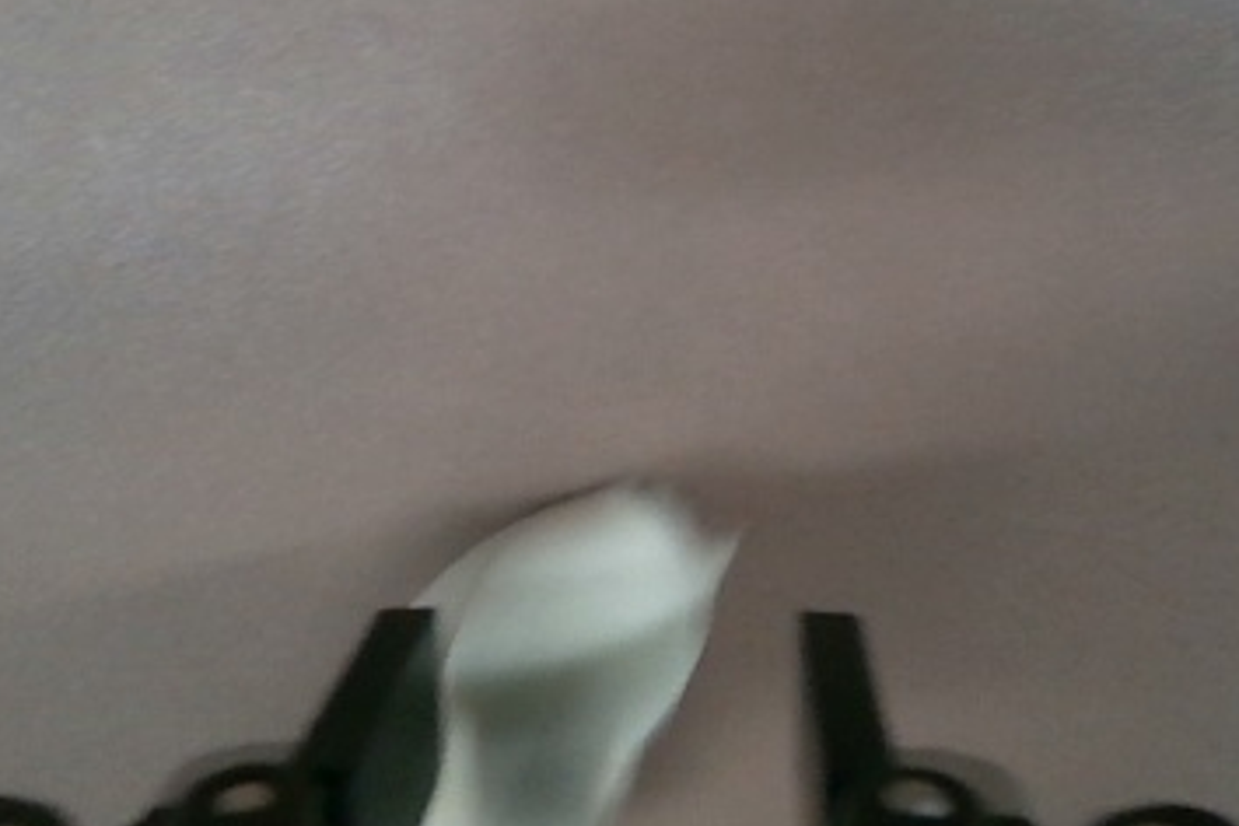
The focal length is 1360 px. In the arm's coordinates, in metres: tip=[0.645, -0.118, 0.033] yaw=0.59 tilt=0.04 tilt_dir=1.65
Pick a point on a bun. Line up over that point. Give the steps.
Bun: pixel (561, 719)
Where the gripper would land: (618, 679)
Gap right in the picture ≈ -0.007 m
Gap up in the picture ≈ -0.005 m
Picture right, in the arm's axes = (cos(yaw), sin(yaw)) = (cos(0.59), sin(0.59)) = (0.831, 0.556)
Picture up, in the arm's axes = (-sin(yaw), cos(yaw)) = (-0.556, 0.831)
Move = gap right × picture right + gap up × picture up = -0.007 × (0.831, 0.556) + (-0.005) × (-0.556, 0.831) = (-0.003, -0.008) m
New position = tip + move = (0.645, -0.118) + (-0.003, -0.008) = (0.642, -0.126) m
Distance to move = √((-0.003)² + (-0.008)²) = 0.009 m
Lined up to begin with (within 0.02 m)? 0.009 < 0.02, so yes
